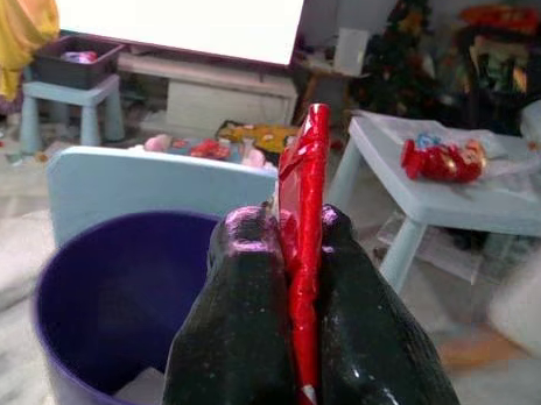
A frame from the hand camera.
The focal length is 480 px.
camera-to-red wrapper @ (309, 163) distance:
77 mm
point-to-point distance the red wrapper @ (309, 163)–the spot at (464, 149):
1157 mm
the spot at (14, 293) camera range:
1189 mm
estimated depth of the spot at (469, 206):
1055 mm
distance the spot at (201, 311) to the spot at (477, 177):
1182 mm
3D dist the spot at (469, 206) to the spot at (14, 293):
1123 mm
